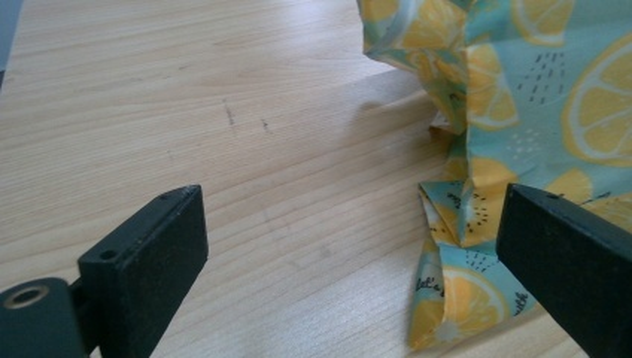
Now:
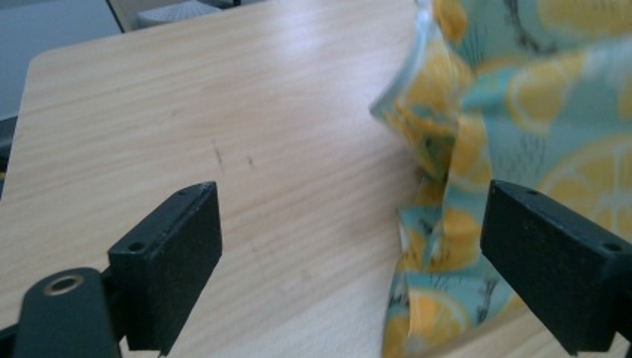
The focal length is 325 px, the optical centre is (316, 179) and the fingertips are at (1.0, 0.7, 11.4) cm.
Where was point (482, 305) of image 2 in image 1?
[523, 292]
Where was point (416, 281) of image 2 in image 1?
[450, 258]
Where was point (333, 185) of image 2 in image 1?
[355, 154]
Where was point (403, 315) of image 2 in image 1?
[433, 299]
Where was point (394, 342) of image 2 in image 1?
[423, 328]
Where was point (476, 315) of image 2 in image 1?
[515, 301]
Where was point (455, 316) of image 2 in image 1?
[492, 302]
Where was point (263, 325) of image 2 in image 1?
[276, 303]
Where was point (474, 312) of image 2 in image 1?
[513, 297]
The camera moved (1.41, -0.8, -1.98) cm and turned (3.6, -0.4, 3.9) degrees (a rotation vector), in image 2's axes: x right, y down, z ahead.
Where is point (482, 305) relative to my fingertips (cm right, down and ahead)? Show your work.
In image 1: (523, 292)
Lens distortion: small
With the camera's turn undone = (523, 292) rotated by (-3.6, 0.4, -3.9) degrees = (539, 301)
Disparity in x = 539 - 482 = 57 px
Pixels from centre = 539 - 316 = 223 px
Depth = (focal length * move right - pixels from centre * move ahead) / disparity = (325 * 1.41 - 223 * (-1.98)) / 57 = (458.25 - (-441.54)) / 57 = 899.79 / 57 = 15.8 cm
Right of the camera = (x - centre x) * depth / focal length = (482 - 316) * 15.8 / 325 = 8.1 cm
Down from the camera = (y - centre y) * depth / focal length = (305 - 179) * 15.8 / 325 = 6.1 cm
Offset = (right, down, depth) - fingertips = (8.1, 6.1, 15.8) - (1.0, 0.7, 11.4) = (7.1, 5.4, 4.4) cm
Would the fingertips close on that exact spot? no
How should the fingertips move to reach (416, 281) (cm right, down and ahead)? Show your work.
In image 1: (450, 258)
Lens distortion: small
With the camera's turn undone = (450, 258) rotated by (-3.6, 0.4, -3.9) degrees = (461, 271)
Disparity in x = 461 - 416 = 45 px
Pixels from centre = 461 - 316 = 145 px
Depth = (focal length * move right - pixels from centre * move ahead) / disparity = (325 * 1.41 - 145 * (-1.98)) / 45 = (458.25 - (-287.1)) / 45 = 745.35 / 45 = 16.6 cm
Right of the camera = (x - centre x) * depth / focal length = (416 - 316) * 16.6 / 325 = 5.1 cm
Down from the camera = (y - centre y) * depth / focal length = (281 - 179) * 16.6 / 325 = 5.2 cm
Offset = (right, down, depth) - fingertips = (5.1, 5.2, 16.6) - (1.0, 0.7, 11.4) = (4.1, 4.5, 5.2) cm
Would the fingertips close on that exact spot? no
